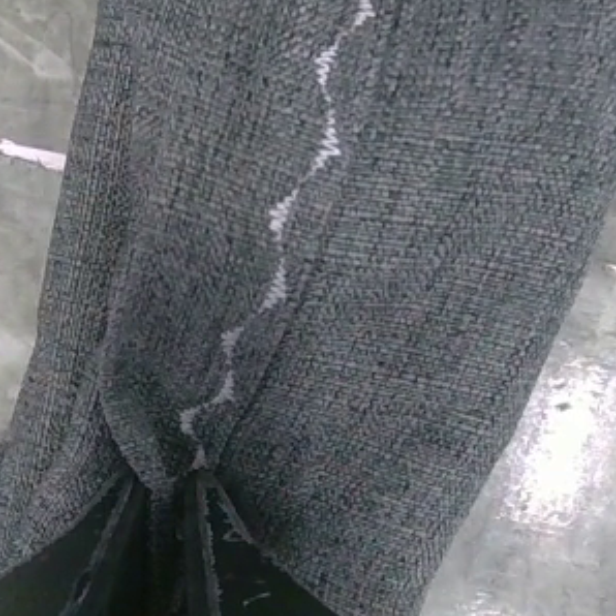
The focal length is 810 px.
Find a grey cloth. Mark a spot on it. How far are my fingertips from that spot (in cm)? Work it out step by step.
Where the fingertips would meet: at (167, 490), depth: about 14.9 cm
Grey cloth: at (364, 104), depth: about 12.2 cm
Ahead = object depth - fingertip depth = 12.2 - 14.9 = -2.7 cm
Right of the fingertips: about 3.1 cm
Down from the fingertips: about -6.1 cm
Total distance = sqrt(ahead^2 + right^2 + down^2) = sqrt((-2.7)^2 + 3.1^2 + (-6.1)^2) = 7.4 cm
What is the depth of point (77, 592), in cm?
9.0
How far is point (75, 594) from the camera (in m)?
0.089
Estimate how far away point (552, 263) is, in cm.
12.4
